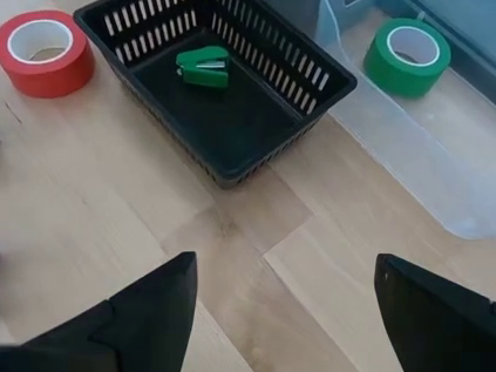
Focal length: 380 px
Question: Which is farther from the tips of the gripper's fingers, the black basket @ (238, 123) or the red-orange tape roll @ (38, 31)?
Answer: The red-orange tape roll.

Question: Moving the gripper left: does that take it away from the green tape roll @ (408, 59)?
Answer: Yes.

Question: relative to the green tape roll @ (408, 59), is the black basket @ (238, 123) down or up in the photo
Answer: Down.

